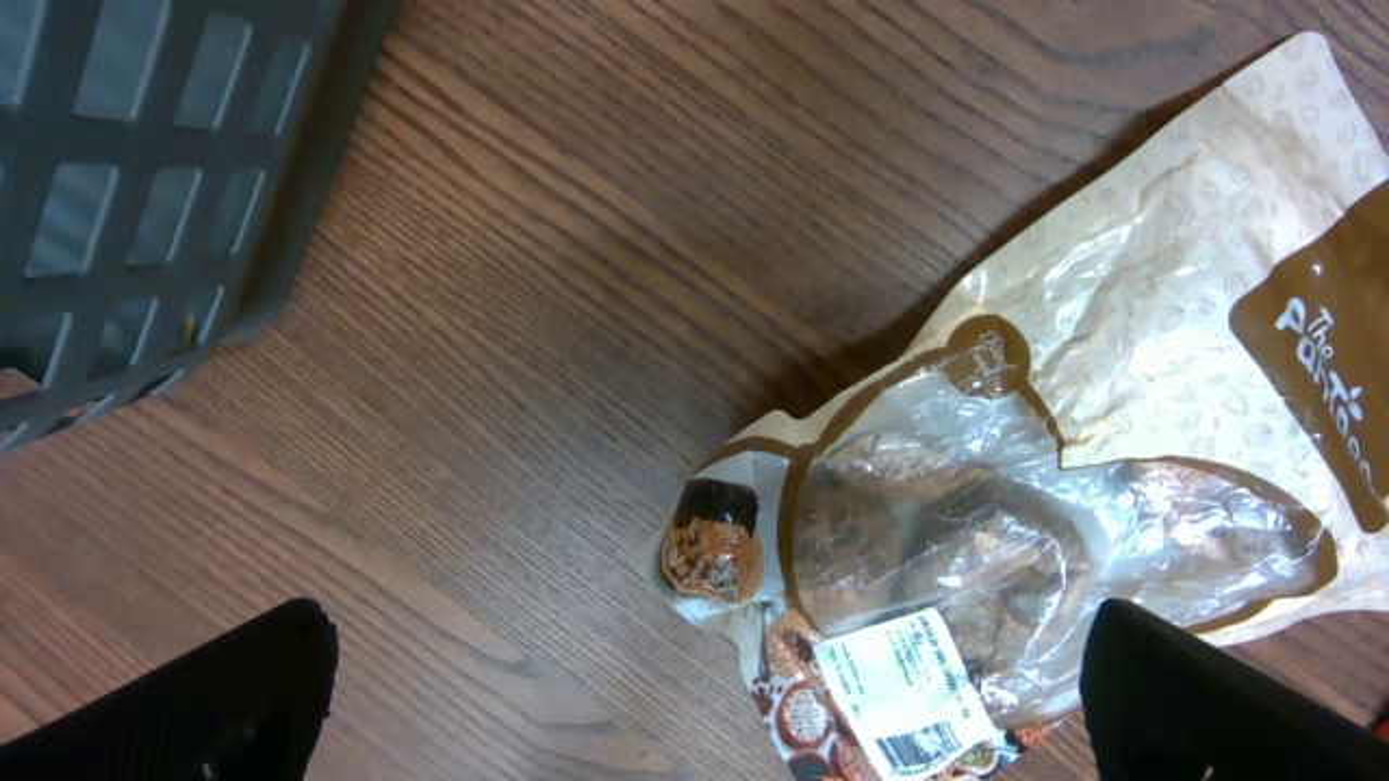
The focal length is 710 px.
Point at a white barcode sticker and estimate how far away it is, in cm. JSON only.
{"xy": [908, 701], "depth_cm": 20.9}
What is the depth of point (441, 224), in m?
0.237
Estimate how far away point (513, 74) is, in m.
0.222
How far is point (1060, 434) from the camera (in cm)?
18.8
